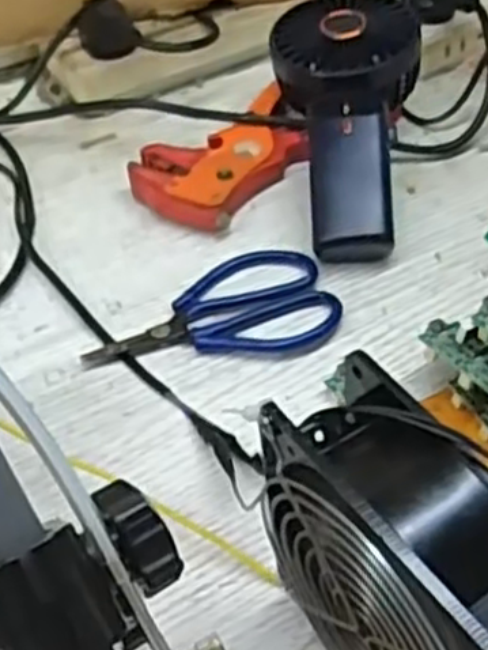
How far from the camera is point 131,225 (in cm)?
55.3

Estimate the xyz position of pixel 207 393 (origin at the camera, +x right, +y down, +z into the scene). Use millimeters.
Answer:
(-17, 34, 465)

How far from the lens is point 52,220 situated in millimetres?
557

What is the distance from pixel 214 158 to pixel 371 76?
10.1 cm

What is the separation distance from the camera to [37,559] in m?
0.221

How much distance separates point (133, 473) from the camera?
0.434 metres

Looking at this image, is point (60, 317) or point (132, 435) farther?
point (60, 317)

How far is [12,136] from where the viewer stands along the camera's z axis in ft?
2.012

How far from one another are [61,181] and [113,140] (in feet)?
0.159

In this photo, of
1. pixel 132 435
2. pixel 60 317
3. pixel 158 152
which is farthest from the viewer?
pixel 158 152

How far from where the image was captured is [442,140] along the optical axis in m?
0.586

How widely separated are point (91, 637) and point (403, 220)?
14.41 inches

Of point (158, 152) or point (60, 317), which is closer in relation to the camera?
point (60, 317)

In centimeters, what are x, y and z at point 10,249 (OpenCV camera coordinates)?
(-12.8, -4.1, 54.2)

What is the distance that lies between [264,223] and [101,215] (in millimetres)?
95

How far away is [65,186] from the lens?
0.580 metres

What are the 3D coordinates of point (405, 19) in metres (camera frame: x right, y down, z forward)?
(0.095, -0.176, 0.553)

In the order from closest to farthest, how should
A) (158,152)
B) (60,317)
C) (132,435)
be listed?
1. (132,435)
2. (60,317)
3. (158,152)

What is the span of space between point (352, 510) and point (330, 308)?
0.238m

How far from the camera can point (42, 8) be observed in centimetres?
61.7

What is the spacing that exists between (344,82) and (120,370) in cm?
20.6

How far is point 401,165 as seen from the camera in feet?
1.914
